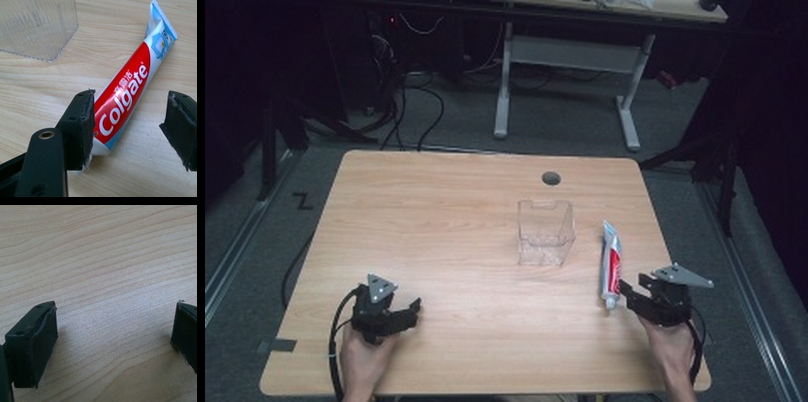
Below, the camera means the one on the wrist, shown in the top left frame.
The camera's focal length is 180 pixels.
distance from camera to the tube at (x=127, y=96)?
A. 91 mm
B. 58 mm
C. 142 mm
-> C
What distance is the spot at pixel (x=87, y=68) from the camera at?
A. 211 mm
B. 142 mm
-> A
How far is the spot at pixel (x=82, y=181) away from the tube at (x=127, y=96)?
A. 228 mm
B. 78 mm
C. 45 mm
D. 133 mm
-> B
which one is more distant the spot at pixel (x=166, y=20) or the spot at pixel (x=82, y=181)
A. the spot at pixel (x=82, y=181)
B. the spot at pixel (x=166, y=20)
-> B
